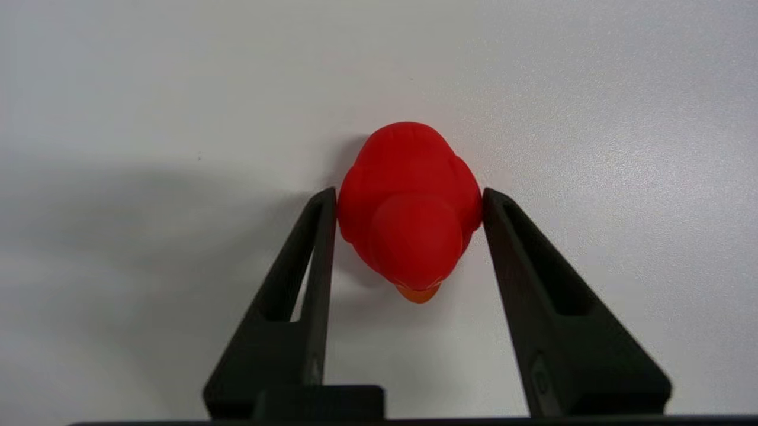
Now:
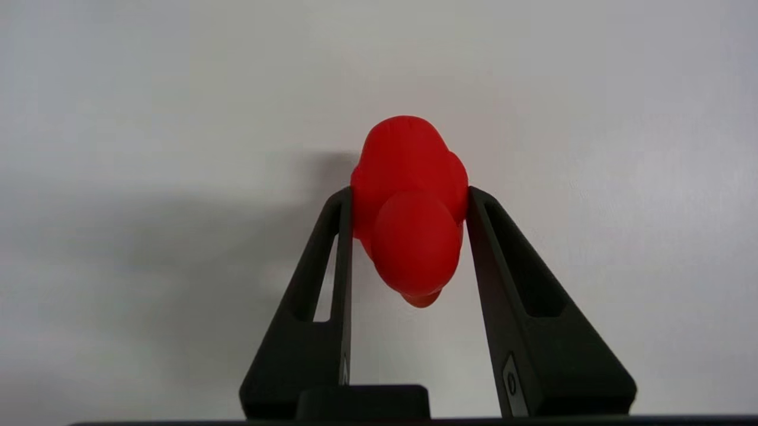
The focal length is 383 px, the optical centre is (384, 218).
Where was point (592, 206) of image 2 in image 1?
[591, 121]
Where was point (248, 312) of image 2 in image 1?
[178, 239]
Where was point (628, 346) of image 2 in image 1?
[624, 286]
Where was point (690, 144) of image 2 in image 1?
[708, 50]
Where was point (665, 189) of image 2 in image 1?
[676, 104]
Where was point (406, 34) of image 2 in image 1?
out of view
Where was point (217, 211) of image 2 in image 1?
[142, 115]
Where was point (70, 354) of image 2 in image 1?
out of view
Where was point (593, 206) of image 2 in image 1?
[592, 121]
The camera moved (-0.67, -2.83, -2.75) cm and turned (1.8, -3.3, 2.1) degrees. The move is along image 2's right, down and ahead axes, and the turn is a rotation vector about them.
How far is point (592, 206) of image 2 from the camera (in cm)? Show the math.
Match in image 1: (591, 121)
Lens distortion: small
Without the rotation = (591, 121) rotated by (-1.8, 3.3, -2.1) degrees = (615, 123)
Parallax in y = 123 − 206 = -83 px
Pixels from centre = 123 − 218 = -95 px
Depth = (focal length × move down − pixels from centre × move ahead) ÷ parallax = (383 × (-2.83) − (-95) × (-2.75)) ÷ (-83) = (-1083.89 − 261.25) ÷ (-83) = -1345.14 ÷ (-83) = 16.2 cm
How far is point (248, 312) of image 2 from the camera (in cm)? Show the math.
Match in image 1: (178, 239)
Lens distortion: small
Without the rotation = (178, 239) rotated by (-1.8, 3.3, -2.1) degrees = (206, 257)
Parallax in y = 257 − 312 = -55 px
Pixels from centre = 257 − 218 = 39 px
Depth = (focal length × move down − pixels from centre × move ahead) ÷ parallax = (383 × (-2.83) − 39 × (-2.75)) ÷ (-55) = (-1083.89 − (-107.25)) ÷ (-55) = -976.64 ÷ (-55) = 17.8 cm
